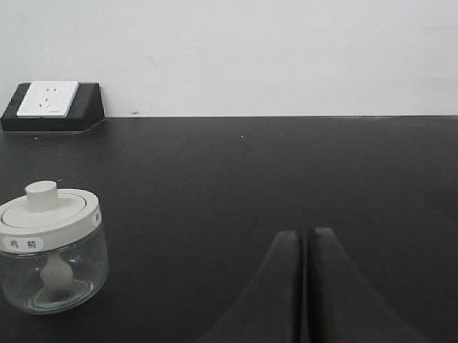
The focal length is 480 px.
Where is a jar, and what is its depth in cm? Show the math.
Location: (47, 248)
Edge pixels: (36, 183), (64, 310)
Apparent span = √((64 − 36)² + (310 − 183)²) = 130 px
Physical span ≈ 10.5 cm
Depth = focal length × physical span ÷ apparent span = 480 × 10.5 ÷ 130 = 38.8 cm
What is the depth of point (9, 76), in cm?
92.3
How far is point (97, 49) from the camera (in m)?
0.902
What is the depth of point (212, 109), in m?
0.939
